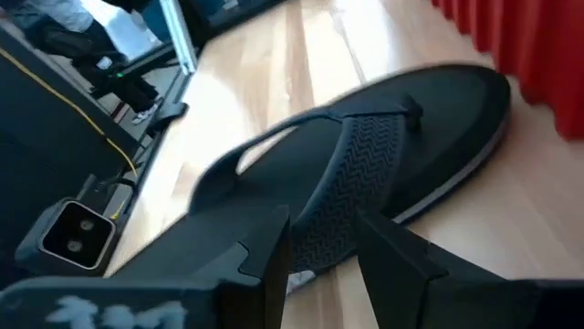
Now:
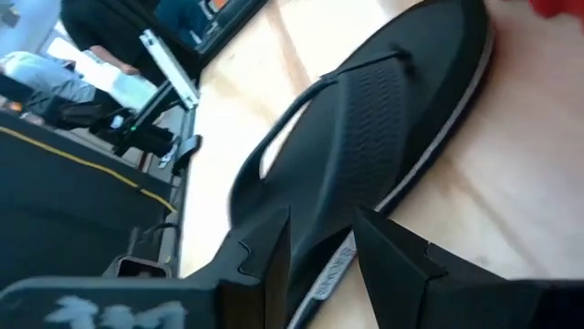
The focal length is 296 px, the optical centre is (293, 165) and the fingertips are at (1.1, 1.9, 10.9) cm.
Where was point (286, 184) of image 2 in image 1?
[261, 188]
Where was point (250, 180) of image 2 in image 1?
[223, 174]
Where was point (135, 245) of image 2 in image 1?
[87, 192]
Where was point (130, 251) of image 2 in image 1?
[79, 196]
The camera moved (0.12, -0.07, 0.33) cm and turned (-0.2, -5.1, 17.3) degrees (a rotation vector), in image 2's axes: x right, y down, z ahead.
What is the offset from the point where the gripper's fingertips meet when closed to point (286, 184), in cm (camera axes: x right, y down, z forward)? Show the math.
In image 1: (261, 188)
Lens distortion: small
With the camera's turn undone = (261, 188) rotated by (0.2, 5.1, -17.3) degrees = (295, 191)
Parallax in x = 295 - 286 = 9 px, too small to triangulate
Depth by eye ≈ 19.7 cm
Right of the camera = (x - centre x) * depth / focal length = (286 - 293) * 19.7 / 296 = -0.5 cm
Down from the camera = (y - centre y) * depth / focal length = (184 - 165) * 19.7 / 296 = 1.3 cm
Offset = (right, down, depth) - fingertips = (-0.5, 1.3, 19.7) - (1.1, 1.9, 10.9) = (-1.6, -0.6, 8.8) cm
Between the fingers? no
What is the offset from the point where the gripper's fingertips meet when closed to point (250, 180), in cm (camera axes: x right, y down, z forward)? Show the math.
In image 1: (223, 174)
Lens distortion: small
With the camera's turn undone = (223, 174) rotated by (0.2, 5.1, -17.3) degrees = (255, 189)
Parallax in y = 189 - 180 = 9 px, too small to triangulate
Depth by eye ≈ 20.5 cm
Right of the camera = (x - centre x) * depth / focal length = (250 - 293) * 20.5 / 296 = -3.0 cm
Down from the camera = (y - centre y) * depth / focal length = (180 - 165) * 20.5 / 296 = 1.0 cm
Offset = (right, down, depth) - fingertips = (-3.0, 1.0, 20.5) - (1.1, 1.9, 10.9) = (-4.1, -0.9, 9.6) cm
Between the fingers? no
